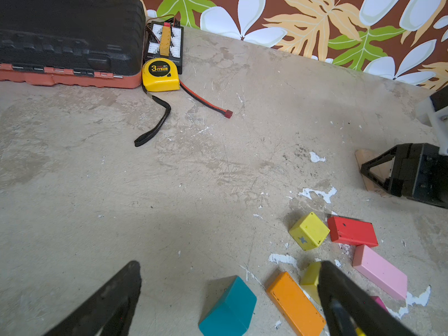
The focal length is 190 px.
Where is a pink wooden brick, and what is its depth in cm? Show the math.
Pixel: (371, 265)
Edges: (373, 283), (389, 262)
Size in the image = √((389 - 373)² + (283 - 262)²) = 26 px
True size ≈ 3.3 cm
Depth = focal length · true size / size in the image = 190 · 3.3 / 26 = 24.1 cm
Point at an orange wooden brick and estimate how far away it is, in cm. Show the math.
Pixel: (306, 321)
Edges: (284, 316), (307, 298)
Size in the image = √((307 - 284)² + (316 - 298)²) = 29 px
True size ≈ 3.0 cm
Depth = focal length · true size / size in the image = 190 · 3.0 / 29 = 19.7 cm
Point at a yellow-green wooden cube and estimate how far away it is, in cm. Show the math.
Pixel: (310, 231)
Edges: (297, 243), (321, 221)
Size in the image = √((321 - 297)² + (243 - 221)²) = 33 px
True size ≈ 3.9 cm
Depth = focal length · true size / size in the image = 190 · 3.9 / 33 = 22.5 cm
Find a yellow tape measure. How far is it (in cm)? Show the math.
Pixel: (159, 71)
Edges: (141, 76), (177, 72)
Size in the image = √((177 - 141)² + (76 - 72)²) = 36 px
True size ≈ 5.7 cm
Depth = focal length · true size / size in the image = 190 · 5.7 / 36 = 30.1 cm
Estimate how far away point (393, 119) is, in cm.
45.1
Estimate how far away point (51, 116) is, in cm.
25.7
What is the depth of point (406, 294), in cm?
22.6
